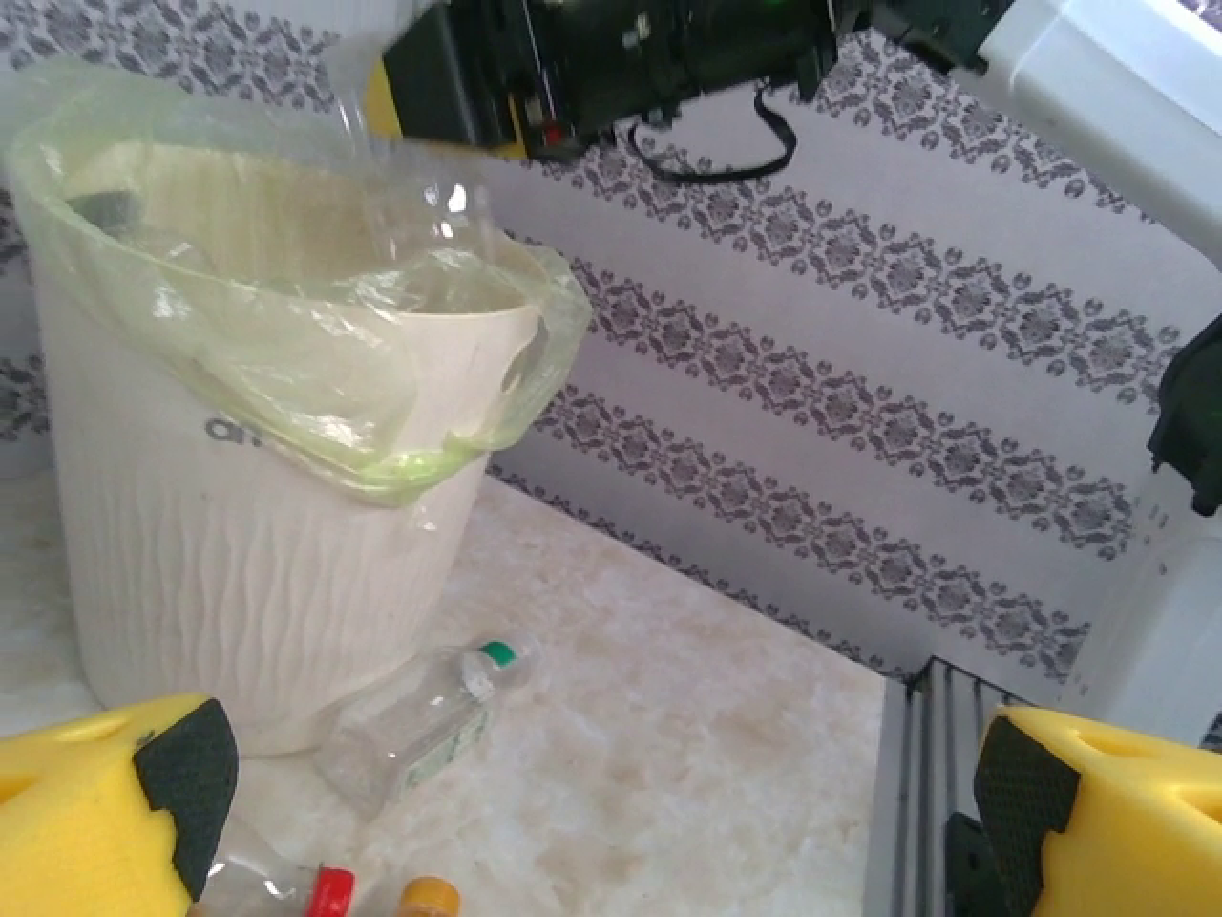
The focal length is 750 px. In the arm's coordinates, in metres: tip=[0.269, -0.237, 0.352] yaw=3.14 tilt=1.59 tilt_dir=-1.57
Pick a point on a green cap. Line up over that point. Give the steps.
Green cap: at (499, 652)
Where the gripper would land: below the picture
Error right in the picture: about 0.007 m
Error up in the picture: about 0.347 m
Picture right, in the arm's axes = (cos(yaw), sin(yaw)) = (cos(3.14), sin(3.14)) = (-1.000, 0.002)
Picture up, in the arm's axes = (-sin(yaw), cos(yaw)) = (-0.002, -1.000)
Move = error right * picture right + error up * picture up = 0.007 * (-1.000, 0.002) + 0.347 * (-0.002, -1.000) = (-0.008, -0.347) m
New position = tip + move = (0.269, -0.237) + (-0.008, -0.347) = (0.261, -0.584) m
Distance to move = sqrt((-0.008)^2 + (-0.347)^2) = 0.347 m
Lined up before the move (within 0.02 m)? 0.347 >= 0.02, so no
